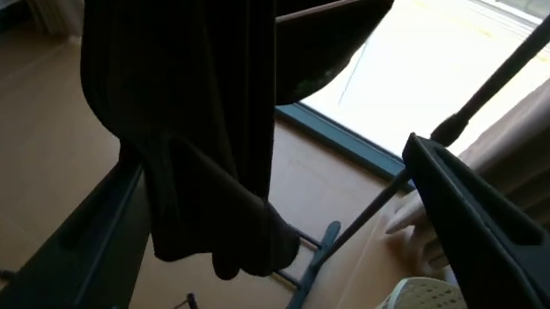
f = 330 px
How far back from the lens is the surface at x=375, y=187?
1377 millimeters.

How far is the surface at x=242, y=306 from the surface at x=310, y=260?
285 millimeters.

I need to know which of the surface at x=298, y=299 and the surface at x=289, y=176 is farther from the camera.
The surface at x=289, y=176.

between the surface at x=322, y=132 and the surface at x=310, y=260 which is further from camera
The surface at x=322, y=132.

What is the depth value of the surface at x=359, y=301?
1141 millimeters.

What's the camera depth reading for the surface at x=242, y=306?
1077 millimeters.

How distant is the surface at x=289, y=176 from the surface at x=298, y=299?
472 millimeters.

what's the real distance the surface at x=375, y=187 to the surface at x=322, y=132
321 millimeters.

